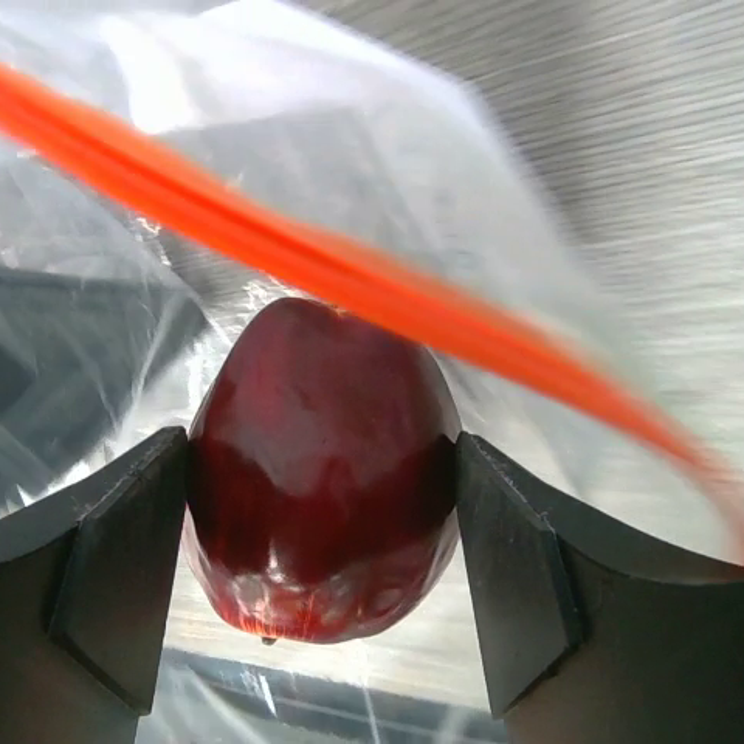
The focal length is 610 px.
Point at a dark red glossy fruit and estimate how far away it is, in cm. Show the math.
Pixel: (323, 465)
Edges: (313, 642), (337, 309)
Apparent size = sqrt((337 - 313)**2 + (642 - 309)**2) = 334 px
Physical size ~ 7.4 cm
Depth = focal length * physical size / apparent size = 610 * 7.4 / 334 = 13.5 cm
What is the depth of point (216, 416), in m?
0.136
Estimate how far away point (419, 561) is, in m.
0.135
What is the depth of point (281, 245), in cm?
21.1
